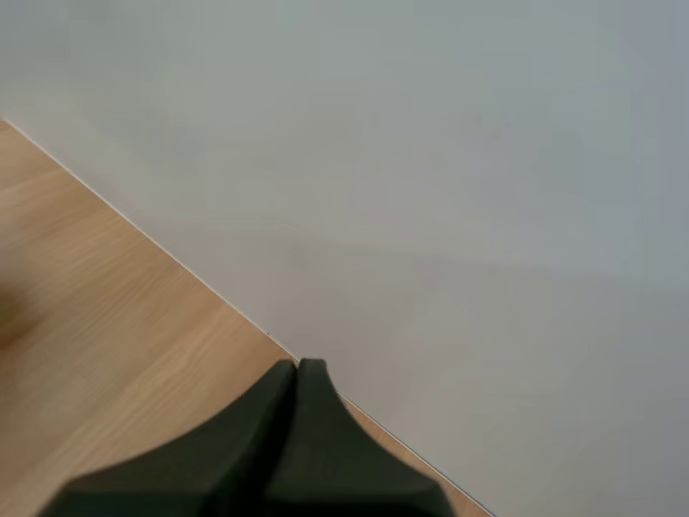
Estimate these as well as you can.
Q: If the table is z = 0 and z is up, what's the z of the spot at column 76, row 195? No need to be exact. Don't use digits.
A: zero centimetres
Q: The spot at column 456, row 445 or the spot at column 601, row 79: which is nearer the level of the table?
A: the spot at column 456, row 445
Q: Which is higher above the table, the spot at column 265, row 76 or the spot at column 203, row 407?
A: the spot at column 265, row 76
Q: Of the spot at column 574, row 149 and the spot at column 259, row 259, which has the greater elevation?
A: the spot at column 574, row 149
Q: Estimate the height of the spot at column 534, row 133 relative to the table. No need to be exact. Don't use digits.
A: thirty-five centimetres
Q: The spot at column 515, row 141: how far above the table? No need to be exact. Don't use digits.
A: thirty-four centimetres
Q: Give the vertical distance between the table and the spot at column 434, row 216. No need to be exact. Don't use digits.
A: twenty-eight centimetres
